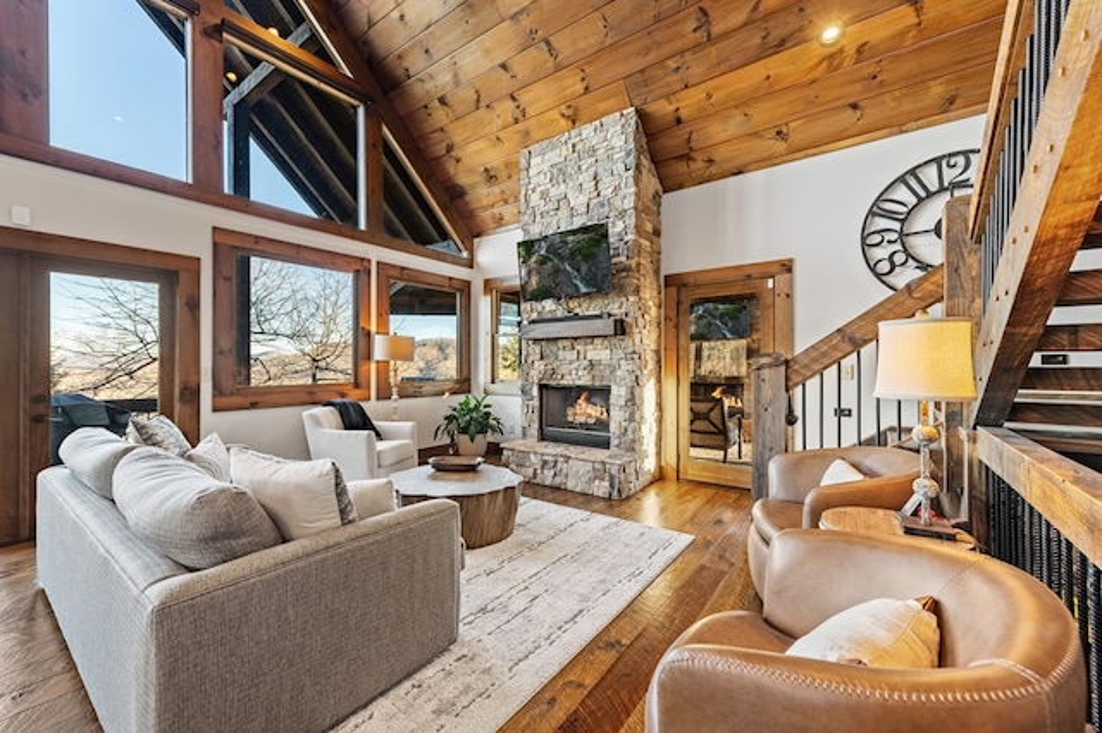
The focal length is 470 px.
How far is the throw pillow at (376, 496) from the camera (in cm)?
176.4
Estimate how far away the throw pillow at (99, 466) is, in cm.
180.7
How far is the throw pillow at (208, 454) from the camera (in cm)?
243.9
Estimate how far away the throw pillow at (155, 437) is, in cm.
242.5
